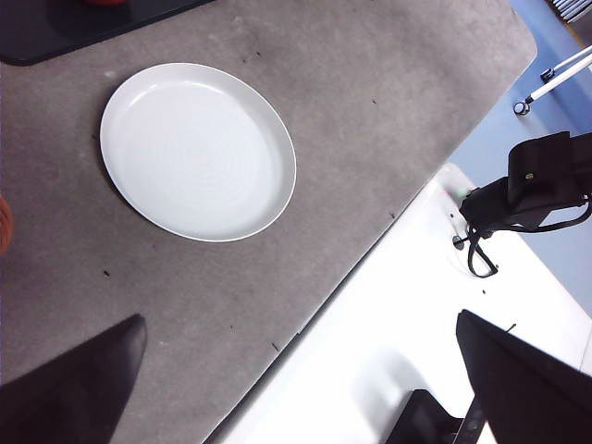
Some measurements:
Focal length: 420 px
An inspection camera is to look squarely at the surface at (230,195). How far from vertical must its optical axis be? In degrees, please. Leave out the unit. 0
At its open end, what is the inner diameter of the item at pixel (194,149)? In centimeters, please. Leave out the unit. 17
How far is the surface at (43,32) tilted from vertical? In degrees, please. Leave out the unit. 89
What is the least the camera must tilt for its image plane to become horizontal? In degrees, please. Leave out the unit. 34
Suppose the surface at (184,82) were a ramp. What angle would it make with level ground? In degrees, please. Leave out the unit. 27
